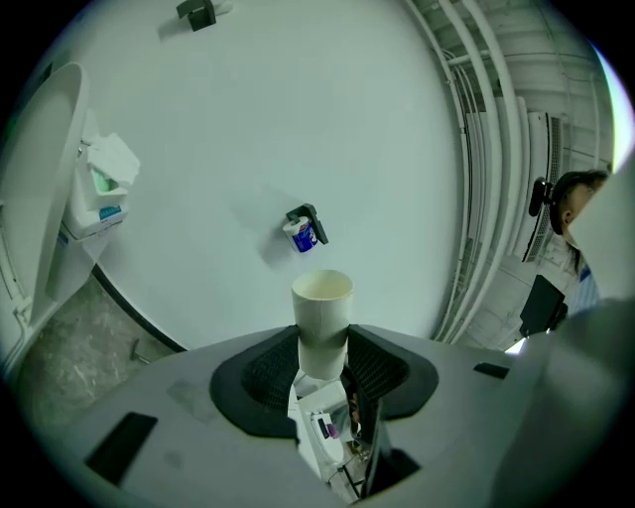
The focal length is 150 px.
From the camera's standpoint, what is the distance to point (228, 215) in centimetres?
51.0

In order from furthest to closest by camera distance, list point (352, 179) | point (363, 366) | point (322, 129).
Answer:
point (352, 179), point (322, 129), point (363, 366)

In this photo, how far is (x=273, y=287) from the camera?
2.297ft

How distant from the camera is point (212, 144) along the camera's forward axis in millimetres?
387

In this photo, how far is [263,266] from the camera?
64.3 centimetres

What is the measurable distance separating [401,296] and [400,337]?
1358 millimetres

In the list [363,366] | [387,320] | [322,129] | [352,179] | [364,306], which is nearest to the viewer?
[363,366]

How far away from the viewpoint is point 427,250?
1.11 meters

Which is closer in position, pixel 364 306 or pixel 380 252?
pixel 380 252

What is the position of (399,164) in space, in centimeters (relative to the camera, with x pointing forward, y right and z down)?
(69.6, 43.7, -49.3)

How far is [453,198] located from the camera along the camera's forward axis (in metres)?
1.04

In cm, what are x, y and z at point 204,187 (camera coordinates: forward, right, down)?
(43.6, -41.3, -24.1)

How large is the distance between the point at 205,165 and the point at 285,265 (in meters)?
0.52

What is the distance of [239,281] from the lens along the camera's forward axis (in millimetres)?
623

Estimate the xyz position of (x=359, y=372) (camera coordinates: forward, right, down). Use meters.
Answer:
(0.092, 0.030, 0.088)

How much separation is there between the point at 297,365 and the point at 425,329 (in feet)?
9.85

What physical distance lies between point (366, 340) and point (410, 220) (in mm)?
1023

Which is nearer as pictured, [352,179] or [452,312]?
[352,179]

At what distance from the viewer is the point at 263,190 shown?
525 millimetres

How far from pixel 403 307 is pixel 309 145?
1.52m

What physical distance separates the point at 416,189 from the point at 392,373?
105.3 cm

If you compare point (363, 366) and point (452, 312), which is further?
point (452, 312)

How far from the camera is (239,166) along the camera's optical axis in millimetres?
457
